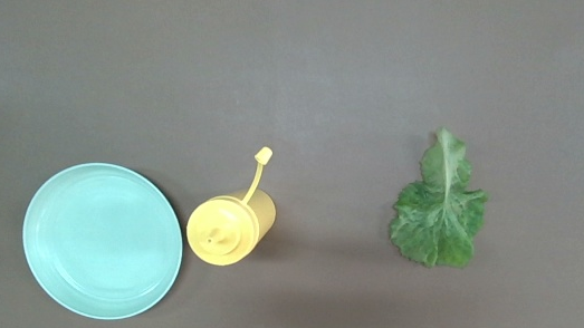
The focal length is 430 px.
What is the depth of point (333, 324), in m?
0.576
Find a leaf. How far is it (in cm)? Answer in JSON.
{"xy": [436, 223], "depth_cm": 53.9}
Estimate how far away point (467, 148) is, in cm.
54.5
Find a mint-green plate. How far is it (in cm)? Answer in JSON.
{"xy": [101, 229], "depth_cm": 54.9}
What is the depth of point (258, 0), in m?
0.517
